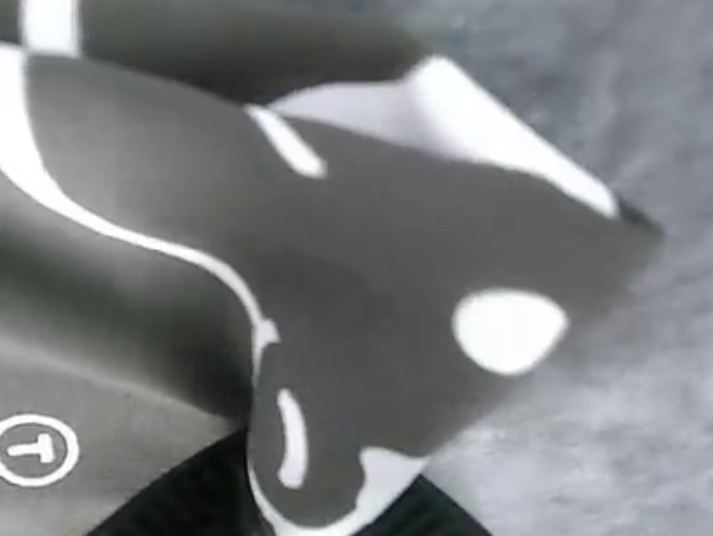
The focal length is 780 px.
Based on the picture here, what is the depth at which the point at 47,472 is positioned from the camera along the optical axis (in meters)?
0.119

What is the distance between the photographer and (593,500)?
0.124m

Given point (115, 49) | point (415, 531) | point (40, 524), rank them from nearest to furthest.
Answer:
1. point (115, 49)
2. point (415, 531)
3. point (40, 524)

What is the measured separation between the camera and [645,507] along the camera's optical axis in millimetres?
125

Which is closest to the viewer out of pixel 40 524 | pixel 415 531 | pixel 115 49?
pixel 115 49

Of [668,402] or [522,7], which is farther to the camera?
[668,402]

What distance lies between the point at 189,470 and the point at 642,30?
0.266ft

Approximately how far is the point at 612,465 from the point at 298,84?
7.7cm

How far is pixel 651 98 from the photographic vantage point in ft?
0.286

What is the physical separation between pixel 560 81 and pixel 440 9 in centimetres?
1.5

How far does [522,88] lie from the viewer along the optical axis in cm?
8.7

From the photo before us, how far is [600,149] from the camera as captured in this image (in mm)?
91

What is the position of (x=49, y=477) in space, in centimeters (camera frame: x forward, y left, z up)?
(12.0, 4.7, -3.2)

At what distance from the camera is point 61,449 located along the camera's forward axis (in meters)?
0.118

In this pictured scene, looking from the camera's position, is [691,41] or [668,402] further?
[668,402]

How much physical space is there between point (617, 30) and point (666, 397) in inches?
2.12

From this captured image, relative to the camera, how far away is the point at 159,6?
0.082m

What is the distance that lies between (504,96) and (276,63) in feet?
0.083

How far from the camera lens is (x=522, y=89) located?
0.087 metres

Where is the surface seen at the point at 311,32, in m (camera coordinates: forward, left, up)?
(0.081, 0.005, 0.024)

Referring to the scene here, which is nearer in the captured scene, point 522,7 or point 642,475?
point 522,7

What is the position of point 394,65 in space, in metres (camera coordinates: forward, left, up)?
(0.083, -0.004, 0.021)

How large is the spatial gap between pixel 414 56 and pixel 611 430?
64 mm
